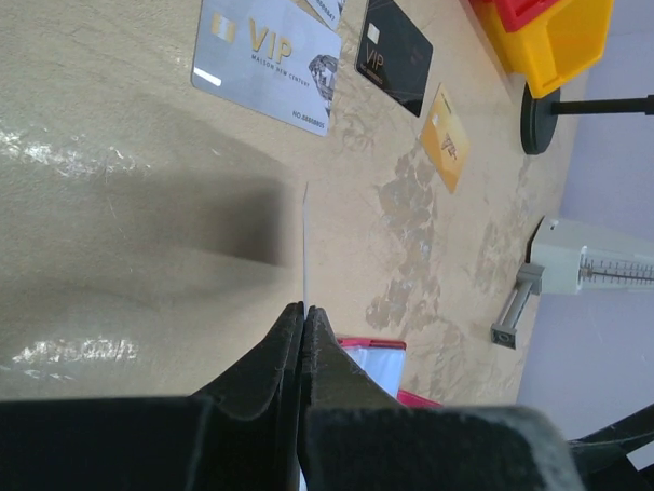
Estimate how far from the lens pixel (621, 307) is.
Maybe 0.711 m.
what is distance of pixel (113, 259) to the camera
It's roughly 0.151 m from the lens.
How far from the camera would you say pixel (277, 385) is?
Depth: 0.079 m.
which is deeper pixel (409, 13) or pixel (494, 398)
That's pixel (494, 398).
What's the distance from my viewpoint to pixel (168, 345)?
0.175 m.
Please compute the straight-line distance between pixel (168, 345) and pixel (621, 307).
Looks like 0.784 m.
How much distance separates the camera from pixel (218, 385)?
0.080 m from the camera.
